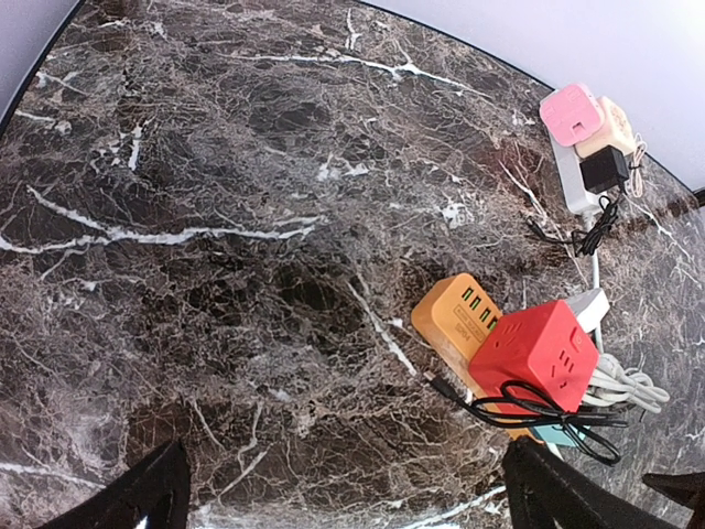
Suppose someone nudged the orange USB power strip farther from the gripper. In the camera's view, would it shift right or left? right
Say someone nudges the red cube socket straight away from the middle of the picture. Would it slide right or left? right
